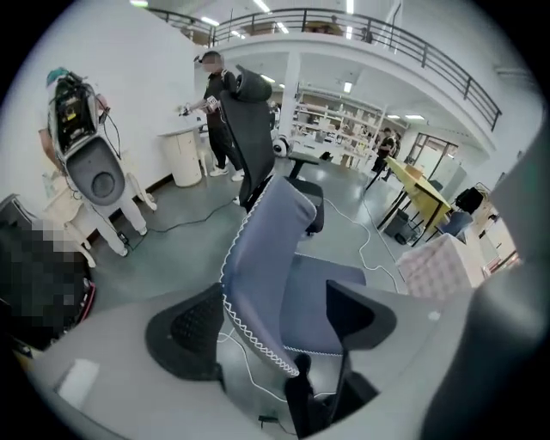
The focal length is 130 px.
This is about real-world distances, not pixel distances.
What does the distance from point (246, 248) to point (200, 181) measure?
1947 mm

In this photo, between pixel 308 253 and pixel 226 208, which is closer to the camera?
pixel 308 253

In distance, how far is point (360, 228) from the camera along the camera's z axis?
1.403 meters

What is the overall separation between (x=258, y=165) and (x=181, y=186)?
1.472 m

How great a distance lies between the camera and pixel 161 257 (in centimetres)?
85.5

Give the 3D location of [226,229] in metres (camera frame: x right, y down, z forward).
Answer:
(-0.448, 0.107, 1.155)

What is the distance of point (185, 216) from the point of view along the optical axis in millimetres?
1207

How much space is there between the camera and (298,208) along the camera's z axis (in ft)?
1.207

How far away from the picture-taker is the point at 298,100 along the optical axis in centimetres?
256.3

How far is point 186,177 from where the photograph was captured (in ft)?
4.921

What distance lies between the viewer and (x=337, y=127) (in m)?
2.788

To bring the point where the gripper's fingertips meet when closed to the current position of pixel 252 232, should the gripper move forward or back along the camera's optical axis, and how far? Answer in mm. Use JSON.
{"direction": "forward", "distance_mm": 53}

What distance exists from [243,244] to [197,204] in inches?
58.95

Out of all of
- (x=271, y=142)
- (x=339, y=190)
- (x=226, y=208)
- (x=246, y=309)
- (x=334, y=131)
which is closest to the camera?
(x=246, y=309)

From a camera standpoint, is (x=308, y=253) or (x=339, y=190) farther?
(x=339, y=190)

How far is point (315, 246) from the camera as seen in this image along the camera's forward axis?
45.20 inches

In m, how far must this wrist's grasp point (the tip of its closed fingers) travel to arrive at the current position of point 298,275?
0.453

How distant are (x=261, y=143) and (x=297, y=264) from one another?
70.2 cm

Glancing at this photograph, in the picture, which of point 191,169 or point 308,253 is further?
point 191,169

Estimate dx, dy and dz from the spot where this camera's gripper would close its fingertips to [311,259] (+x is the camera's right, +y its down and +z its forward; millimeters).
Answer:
(161, 139, 462)

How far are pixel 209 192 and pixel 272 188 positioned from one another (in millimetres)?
1555

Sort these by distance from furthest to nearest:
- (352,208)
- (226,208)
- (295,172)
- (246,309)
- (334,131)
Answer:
(334,131) > (352,208) > (226,208) > (295,172) > (246,309)

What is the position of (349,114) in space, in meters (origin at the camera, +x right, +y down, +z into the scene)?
(1.779, -2.483, 2.351)

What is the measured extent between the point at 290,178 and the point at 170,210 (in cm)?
134.9

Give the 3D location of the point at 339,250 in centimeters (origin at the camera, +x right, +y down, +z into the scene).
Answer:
(60.6, 30.5, 113.5)

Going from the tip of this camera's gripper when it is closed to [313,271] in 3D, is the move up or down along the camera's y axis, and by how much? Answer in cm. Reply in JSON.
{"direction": "down", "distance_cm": 17.8}

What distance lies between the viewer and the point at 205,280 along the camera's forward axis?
80.5 cm
